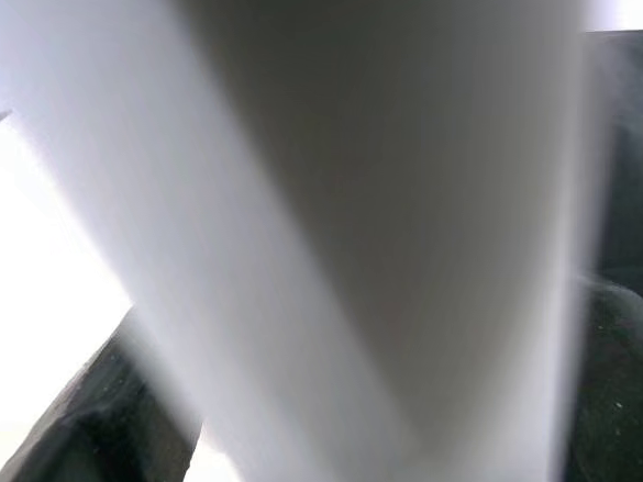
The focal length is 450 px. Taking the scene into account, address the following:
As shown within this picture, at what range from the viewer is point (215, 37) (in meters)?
0.069

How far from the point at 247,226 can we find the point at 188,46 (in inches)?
1.22

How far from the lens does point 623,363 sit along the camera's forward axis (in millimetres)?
65

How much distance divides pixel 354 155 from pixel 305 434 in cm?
4.5

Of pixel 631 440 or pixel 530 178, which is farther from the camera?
pixel 530 178

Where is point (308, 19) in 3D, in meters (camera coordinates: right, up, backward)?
(-0.002, 0.035, -0.069)

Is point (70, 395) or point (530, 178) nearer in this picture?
point (70, 395)

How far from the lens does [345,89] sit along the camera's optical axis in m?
0.070

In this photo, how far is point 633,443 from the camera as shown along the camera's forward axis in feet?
0.212

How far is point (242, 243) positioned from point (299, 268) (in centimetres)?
1.1

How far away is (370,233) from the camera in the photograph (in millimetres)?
68

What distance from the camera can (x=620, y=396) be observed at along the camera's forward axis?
0.065m

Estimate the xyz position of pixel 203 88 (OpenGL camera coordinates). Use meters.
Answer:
(-0.019, 0.025, -0.072)

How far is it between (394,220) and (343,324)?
0.70 inches

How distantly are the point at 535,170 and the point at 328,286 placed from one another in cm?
5.7

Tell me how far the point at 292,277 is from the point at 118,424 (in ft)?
0.134

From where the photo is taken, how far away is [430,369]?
0.068m

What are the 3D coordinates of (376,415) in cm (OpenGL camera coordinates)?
(0.9, -2.7, -7.0)

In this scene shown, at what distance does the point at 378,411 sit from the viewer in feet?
0.228

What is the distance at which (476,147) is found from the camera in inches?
3.14
